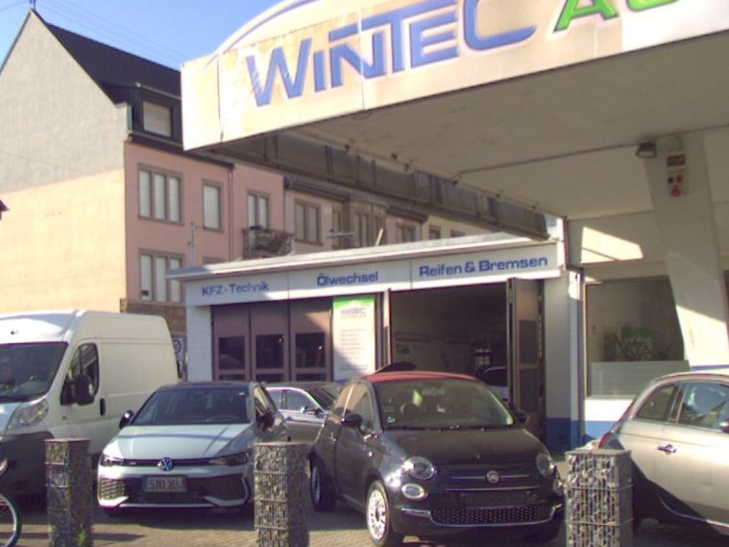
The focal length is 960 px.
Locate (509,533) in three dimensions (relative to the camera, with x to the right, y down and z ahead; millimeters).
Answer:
(1198, 2118, 8152)

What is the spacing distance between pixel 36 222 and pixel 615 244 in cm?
3039

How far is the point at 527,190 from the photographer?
14111 mm

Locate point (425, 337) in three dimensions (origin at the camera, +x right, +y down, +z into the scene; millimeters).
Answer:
(1338, 1468, 22710)

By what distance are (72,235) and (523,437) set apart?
3445 centimetres

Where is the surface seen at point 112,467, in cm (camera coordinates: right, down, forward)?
(-260, 193, 953)

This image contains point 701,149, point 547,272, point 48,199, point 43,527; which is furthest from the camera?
point 48,199

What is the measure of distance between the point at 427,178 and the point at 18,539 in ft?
24.4

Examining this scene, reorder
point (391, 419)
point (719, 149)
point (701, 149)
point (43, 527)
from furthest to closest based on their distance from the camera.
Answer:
point (719, 149) > point (701, 149) > point (43, 527) > point (391, 419)

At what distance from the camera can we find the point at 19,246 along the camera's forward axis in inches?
1630

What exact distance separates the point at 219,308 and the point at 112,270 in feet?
56.6

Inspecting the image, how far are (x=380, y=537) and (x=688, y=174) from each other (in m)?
5.37

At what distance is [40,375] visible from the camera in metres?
12.3

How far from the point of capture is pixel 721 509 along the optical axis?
26.2 ft

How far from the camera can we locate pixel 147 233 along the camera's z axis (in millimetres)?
39406

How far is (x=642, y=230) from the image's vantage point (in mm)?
16553

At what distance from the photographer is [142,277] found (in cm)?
3920

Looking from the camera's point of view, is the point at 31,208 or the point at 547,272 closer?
the point at 547,272

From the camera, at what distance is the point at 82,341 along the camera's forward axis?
11576mm

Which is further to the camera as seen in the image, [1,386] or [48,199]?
[48,199]

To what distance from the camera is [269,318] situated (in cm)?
2185

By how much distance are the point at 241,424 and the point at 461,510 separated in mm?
3381

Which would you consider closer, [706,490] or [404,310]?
[706,490]
